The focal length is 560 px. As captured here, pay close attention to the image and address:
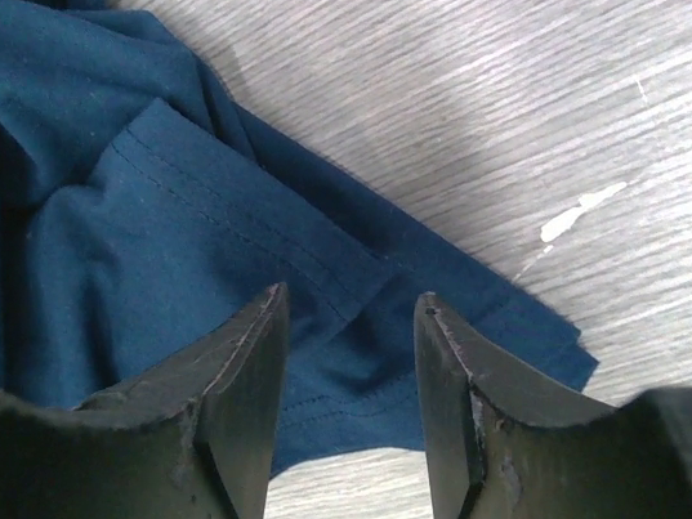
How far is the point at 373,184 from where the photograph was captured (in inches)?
6.85

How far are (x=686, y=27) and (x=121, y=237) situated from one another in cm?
17.0

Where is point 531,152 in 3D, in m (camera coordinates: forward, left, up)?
(0.157, -0.053, 0.031)

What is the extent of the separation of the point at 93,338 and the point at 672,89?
0.189m

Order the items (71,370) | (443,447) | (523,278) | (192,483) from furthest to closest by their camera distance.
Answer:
(71,370), (523,278), (443,447), (192,483)

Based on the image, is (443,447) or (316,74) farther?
(316,74)

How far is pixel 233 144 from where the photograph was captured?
0.171 meters

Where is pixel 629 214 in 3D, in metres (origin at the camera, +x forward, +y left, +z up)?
(0.153, -0.079, 0.013)

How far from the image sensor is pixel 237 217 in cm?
16.3

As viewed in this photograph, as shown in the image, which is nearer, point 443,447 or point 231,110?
point 443,447

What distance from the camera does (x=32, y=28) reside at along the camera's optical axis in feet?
0.499

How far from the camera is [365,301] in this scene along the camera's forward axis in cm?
16.6

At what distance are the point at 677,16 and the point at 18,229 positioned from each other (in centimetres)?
20.2

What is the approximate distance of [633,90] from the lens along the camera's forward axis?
0.478 feet

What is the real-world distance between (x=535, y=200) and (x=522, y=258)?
1.8cm

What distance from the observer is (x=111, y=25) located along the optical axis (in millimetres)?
163

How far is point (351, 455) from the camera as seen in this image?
0.198 metres

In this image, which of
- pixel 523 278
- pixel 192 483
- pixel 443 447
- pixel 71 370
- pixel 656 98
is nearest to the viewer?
pixel 192 483

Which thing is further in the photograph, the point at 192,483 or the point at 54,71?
the point at 54,71

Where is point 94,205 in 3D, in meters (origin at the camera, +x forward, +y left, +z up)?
(0.172, 0.077, 0.017)

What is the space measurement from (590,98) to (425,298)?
0.072 meters

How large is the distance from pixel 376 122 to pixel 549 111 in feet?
0.165

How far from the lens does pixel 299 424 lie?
7.64 inches
